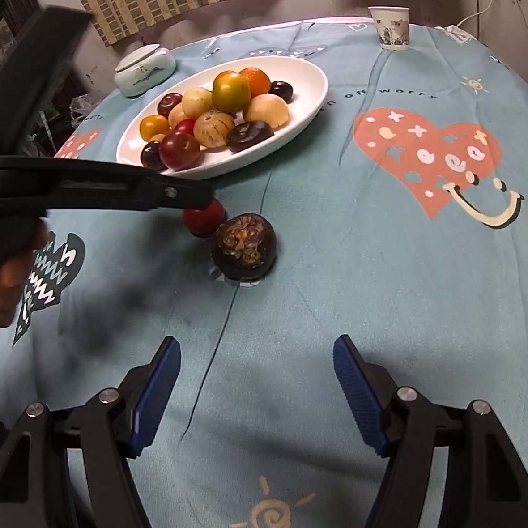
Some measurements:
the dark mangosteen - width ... 4.3 cm
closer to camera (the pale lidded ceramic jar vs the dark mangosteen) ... the dark mangosteen
